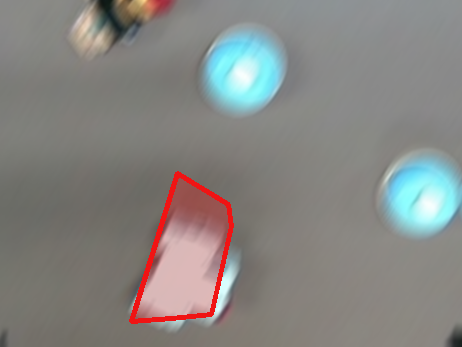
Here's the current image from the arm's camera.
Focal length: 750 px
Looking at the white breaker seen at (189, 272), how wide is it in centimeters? About 6.2 centimeters.
